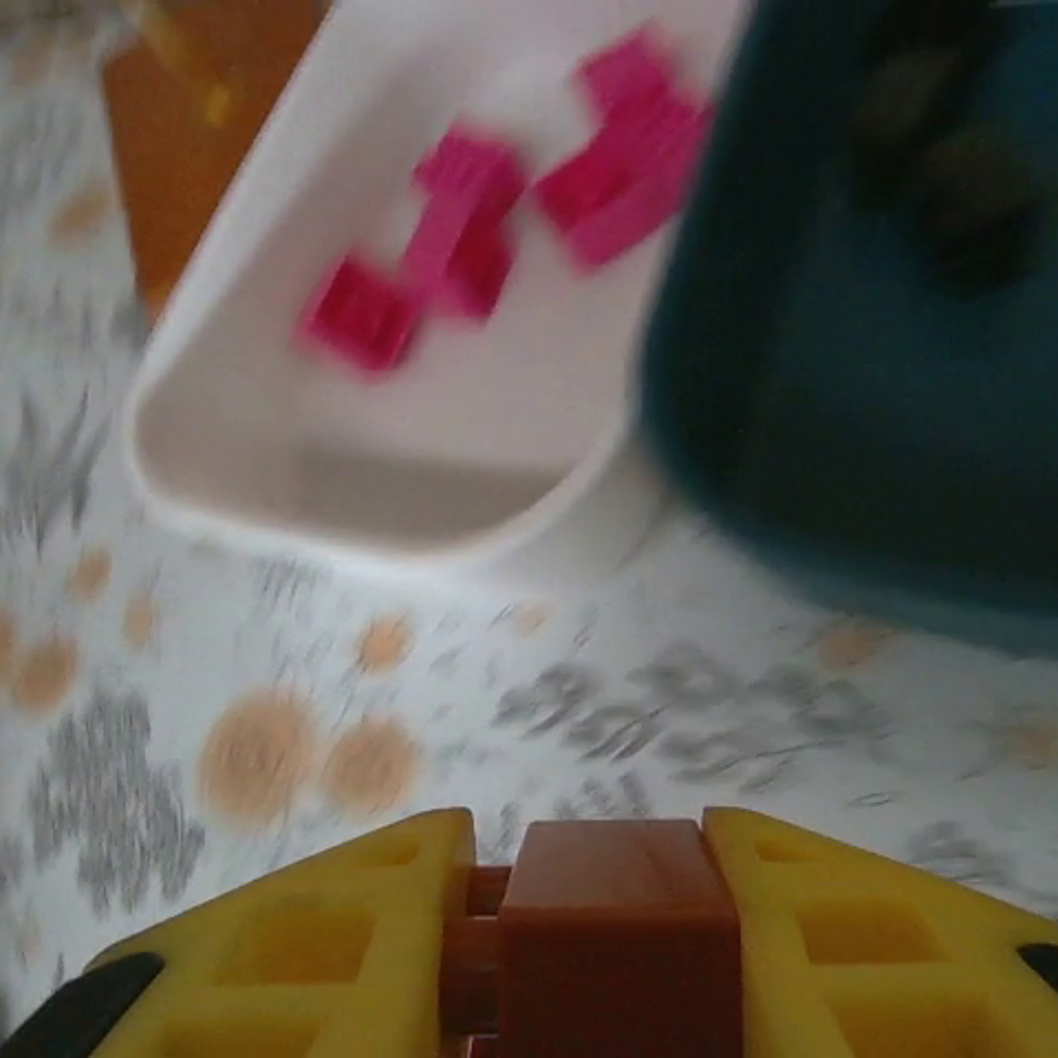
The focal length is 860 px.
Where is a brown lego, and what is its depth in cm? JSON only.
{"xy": [618, 915], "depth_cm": 6.6}
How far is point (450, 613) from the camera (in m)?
0.265
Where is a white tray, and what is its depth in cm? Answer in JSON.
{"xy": [486, 463], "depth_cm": 28.1}
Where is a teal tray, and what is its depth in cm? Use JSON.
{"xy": [1028, 468], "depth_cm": 22.0}
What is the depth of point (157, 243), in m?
0.371
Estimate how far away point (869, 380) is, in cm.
24.5
